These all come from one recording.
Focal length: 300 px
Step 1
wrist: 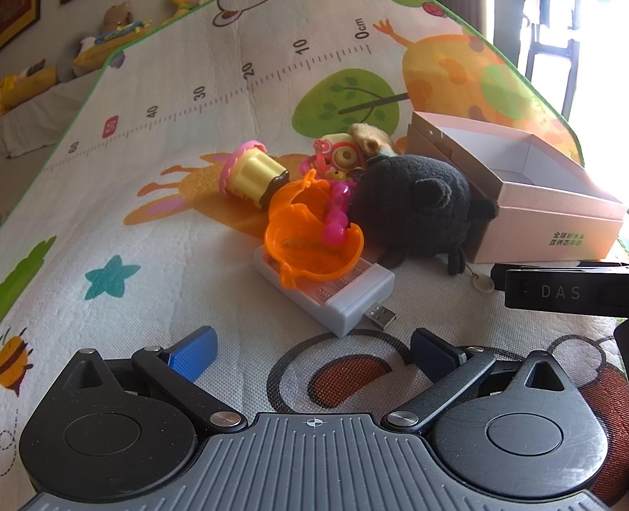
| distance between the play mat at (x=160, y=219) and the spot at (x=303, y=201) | 12.6 centimetres |
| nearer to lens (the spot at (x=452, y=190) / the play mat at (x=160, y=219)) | the spot at (x=452, y=190) |
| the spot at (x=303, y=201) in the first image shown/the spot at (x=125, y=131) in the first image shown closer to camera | the spot at (x=303, y=201) in the first image shown |
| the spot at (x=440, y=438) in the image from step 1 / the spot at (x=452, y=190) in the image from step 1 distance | 15.4 centimetres |
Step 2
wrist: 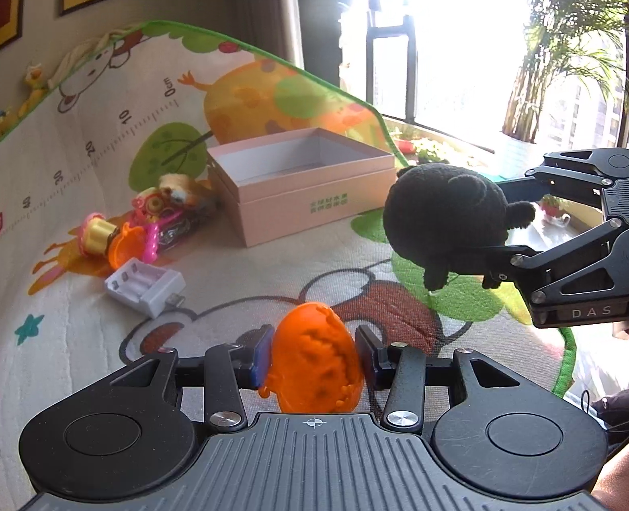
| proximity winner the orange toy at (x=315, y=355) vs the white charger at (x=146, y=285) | the orange toy |
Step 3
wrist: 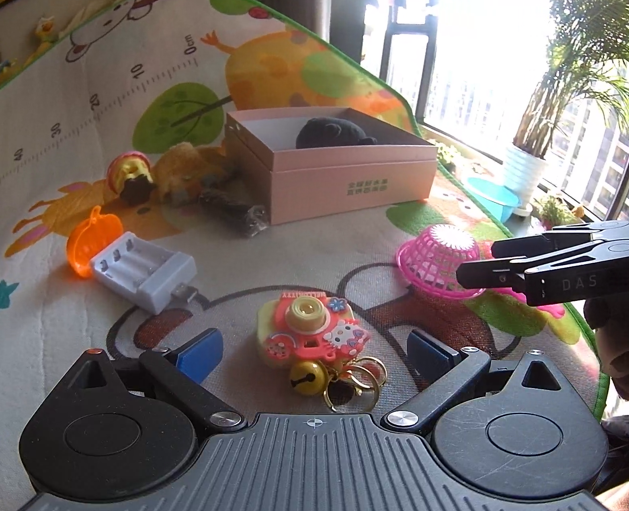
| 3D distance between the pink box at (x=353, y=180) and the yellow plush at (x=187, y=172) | 17.7 centimetres |
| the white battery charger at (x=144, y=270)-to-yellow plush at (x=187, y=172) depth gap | 10.5 centimetres |
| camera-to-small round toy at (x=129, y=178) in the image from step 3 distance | 26.0 centimetres |
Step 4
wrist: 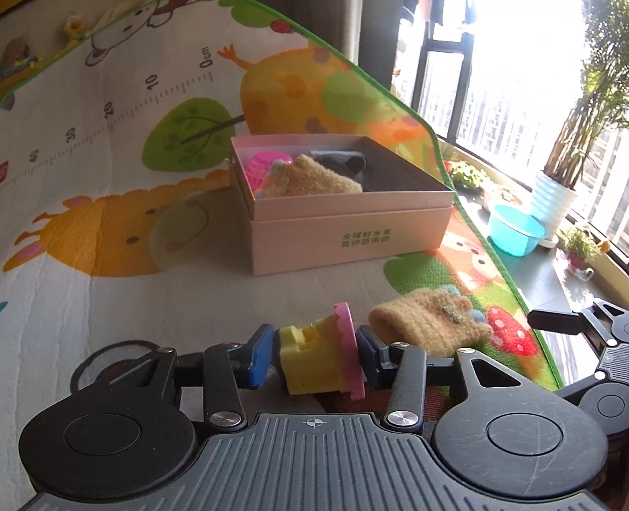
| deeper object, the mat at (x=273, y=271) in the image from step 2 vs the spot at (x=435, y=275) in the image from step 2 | the mat at (x=273, y=271) in the image from step 2 |
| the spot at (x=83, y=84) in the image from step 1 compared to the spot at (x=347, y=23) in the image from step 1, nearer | the spot at (x=347, y=23) in the image from step 1 |
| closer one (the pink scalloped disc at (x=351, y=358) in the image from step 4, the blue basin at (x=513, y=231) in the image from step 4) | the pink scalloped disc |
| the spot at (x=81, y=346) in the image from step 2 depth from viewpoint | 19.5 centimetres |
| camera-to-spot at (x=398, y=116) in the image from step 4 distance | 50.3 centimetres |
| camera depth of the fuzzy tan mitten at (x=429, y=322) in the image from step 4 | 19.4 centimetres |
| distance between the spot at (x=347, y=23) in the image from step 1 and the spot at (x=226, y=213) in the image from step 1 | 40.3 centimetres |
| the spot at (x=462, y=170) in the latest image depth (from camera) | 203.0 centimetres |
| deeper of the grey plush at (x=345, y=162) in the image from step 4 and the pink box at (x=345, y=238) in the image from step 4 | the grey plush |
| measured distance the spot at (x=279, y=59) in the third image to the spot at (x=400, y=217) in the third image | 38.4 centimetres |
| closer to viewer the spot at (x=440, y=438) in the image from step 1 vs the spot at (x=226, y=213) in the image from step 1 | the spot at (x=440, y=438) in the image from step 1 |
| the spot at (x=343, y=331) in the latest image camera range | 12.4 centimetres |
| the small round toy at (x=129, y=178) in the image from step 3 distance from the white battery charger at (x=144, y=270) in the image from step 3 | 12.9 centimetres |
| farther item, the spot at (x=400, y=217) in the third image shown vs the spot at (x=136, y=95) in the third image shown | the spot at (x=136, y=95) in the third image shown |
